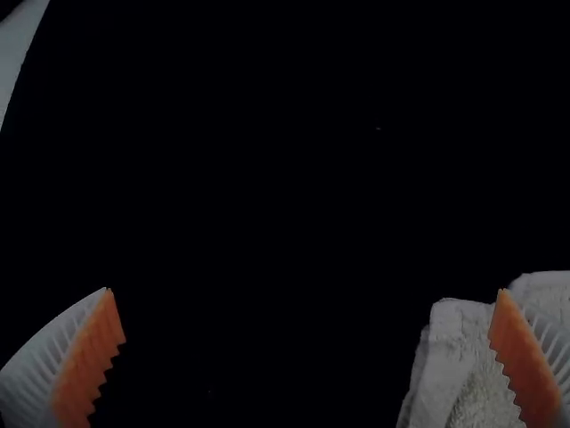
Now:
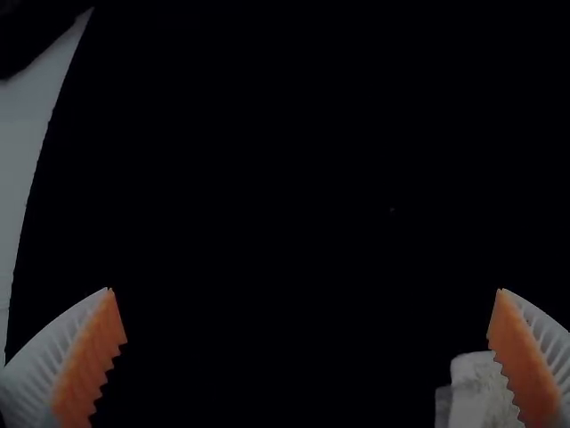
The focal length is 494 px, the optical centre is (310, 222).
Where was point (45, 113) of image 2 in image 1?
[20, 58]
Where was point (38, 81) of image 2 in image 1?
[15, 29]
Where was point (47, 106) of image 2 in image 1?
[22, 51]
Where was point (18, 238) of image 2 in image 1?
out of view
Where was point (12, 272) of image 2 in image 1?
out of view
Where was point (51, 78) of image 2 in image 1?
[27, 25]
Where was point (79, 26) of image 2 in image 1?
out of view
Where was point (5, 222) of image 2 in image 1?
out of view
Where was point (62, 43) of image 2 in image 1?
out of view
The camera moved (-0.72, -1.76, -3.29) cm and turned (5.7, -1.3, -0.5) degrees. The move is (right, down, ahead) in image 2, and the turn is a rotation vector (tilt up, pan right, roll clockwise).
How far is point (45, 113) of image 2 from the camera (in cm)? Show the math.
Same point in image 1: (20, 58)
Lens distortion: too large to triangulate
Estimated depth ~ 52.0 cm
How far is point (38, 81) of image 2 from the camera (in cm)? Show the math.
Same point in image 1: (15, 29)
Lens distortion: too large to triangulate
Estimated depth ~ 58.0 cm
